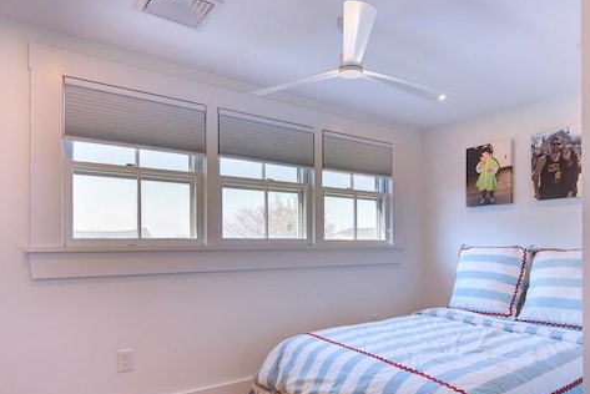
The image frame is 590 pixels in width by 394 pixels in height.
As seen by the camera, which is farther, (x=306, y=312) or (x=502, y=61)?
(x=306, y=312)

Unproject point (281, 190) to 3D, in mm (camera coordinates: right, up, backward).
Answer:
(-100, 46, -3091)

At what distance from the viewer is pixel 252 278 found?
2.82 metres

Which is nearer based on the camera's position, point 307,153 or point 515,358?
point 515,358

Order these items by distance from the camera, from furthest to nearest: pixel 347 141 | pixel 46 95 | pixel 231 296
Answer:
pixel 347 141, pixel 231 296, pixel 46 95

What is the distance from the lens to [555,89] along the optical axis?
9.38 feet

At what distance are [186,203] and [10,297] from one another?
3.47ft

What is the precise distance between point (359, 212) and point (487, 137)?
127 centimetres

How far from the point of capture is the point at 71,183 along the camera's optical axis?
91.2 inches

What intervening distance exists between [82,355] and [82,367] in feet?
0.20

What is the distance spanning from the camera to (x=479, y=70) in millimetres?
2580

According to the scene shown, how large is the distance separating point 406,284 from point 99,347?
8.43ft

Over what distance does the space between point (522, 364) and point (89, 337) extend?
2231 mm

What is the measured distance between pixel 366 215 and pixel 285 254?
0.99 meters

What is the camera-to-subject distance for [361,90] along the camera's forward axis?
298cm

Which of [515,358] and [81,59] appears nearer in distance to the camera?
[515,358]

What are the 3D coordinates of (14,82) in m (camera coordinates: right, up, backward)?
(-1.45, 0.58, -2.19)

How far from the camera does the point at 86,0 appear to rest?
198cm

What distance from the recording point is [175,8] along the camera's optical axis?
1.99m

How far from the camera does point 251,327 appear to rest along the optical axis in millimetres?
2788

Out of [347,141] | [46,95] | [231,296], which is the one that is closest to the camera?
[46,95]

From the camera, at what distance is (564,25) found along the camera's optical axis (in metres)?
2.01

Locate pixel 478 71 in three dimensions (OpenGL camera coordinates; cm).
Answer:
(120, 81, -260)
